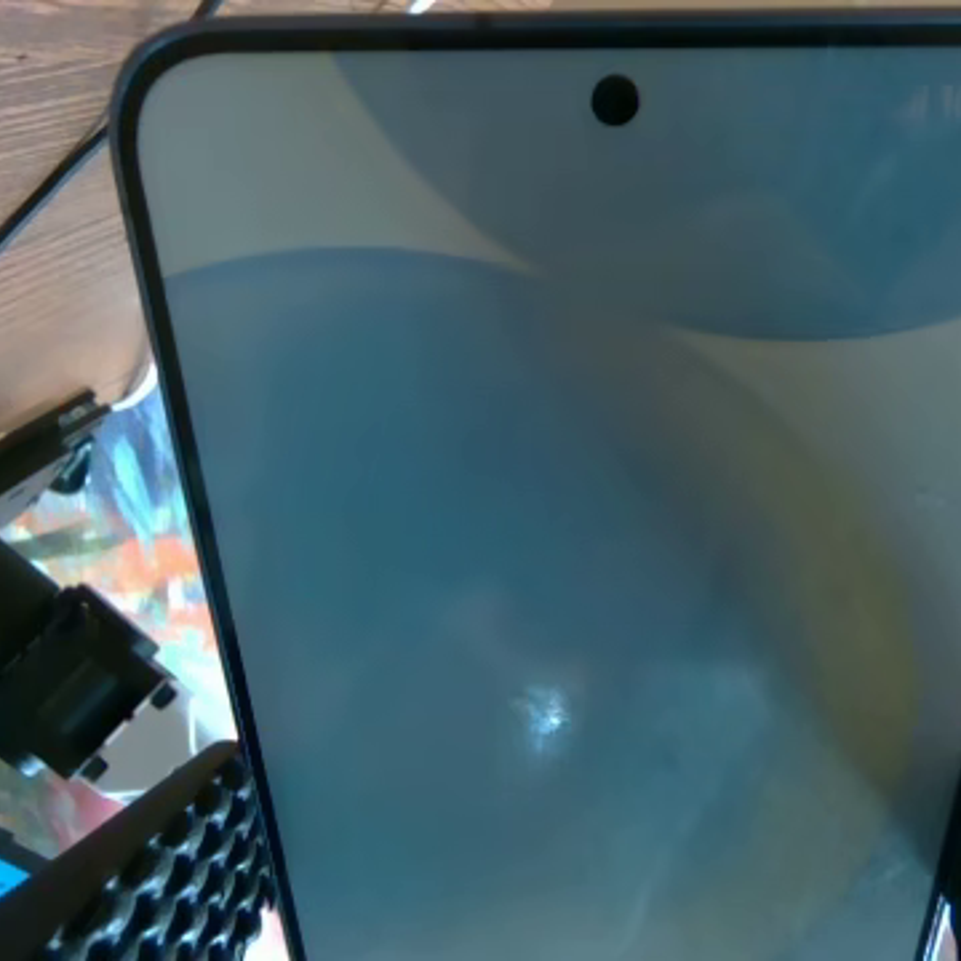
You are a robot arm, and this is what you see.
**How distant is the phone from the gripper fingertips?
Options: 0.038m | 0.066m**
0.038m

